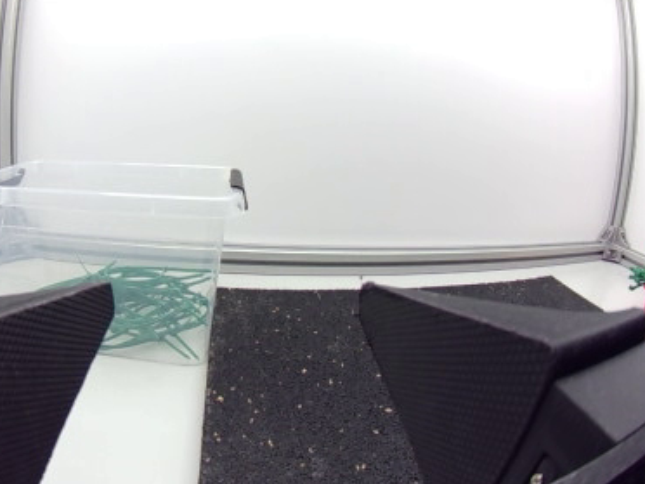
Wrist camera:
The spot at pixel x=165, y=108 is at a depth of 0.543 m.
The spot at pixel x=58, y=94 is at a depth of 0.491 m.
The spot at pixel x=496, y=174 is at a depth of 0.711 m.
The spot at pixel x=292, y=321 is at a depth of 0.457 m.
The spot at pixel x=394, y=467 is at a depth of 0.259 m.
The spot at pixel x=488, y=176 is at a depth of 0.707 m.
